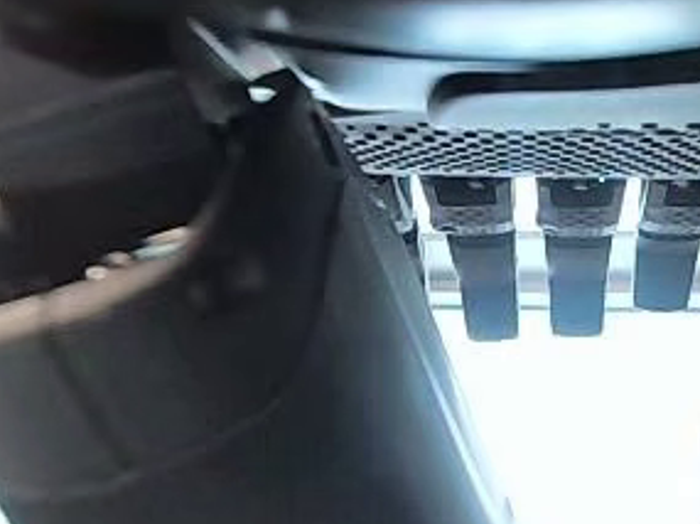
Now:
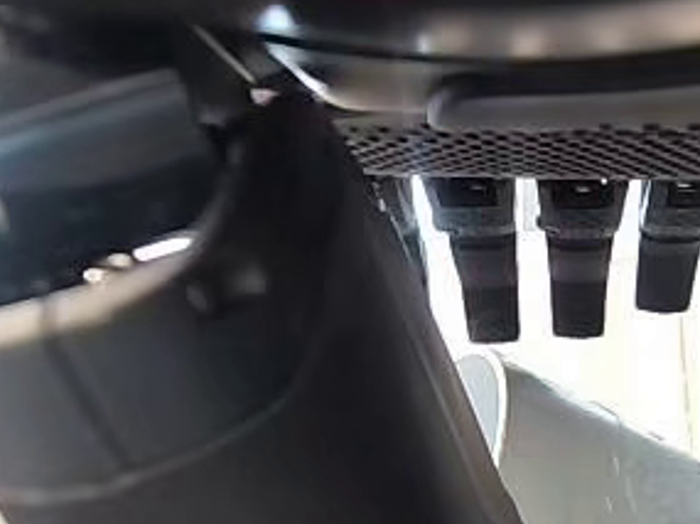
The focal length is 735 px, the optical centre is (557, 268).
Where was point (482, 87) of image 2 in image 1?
on the gripper
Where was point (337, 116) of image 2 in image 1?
on the gripper
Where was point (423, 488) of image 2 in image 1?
on the gripper
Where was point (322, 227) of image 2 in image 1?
on the gripper
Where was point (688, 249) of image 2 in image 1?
on the gripper
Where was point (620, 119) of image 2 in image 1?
on the gripper
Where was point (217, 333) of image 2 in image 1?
on the gripper
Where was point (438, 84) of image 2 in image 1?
on the gripper
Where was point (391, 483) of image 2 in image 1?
on the gripper
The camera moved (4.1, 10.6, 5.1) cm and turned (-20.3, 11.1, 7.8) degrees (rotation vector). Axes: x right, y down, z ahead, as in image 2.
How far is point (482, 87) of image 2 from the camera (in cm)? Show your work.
Same point in image 1: it moves with the camera, so can't triangulate
Depth ≈ 6.1 cm
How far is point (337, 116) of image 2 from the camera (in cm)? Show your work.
Same point in image 1: it moves with the camera, so can't triangulate
Depth ≈ 6.7 cm
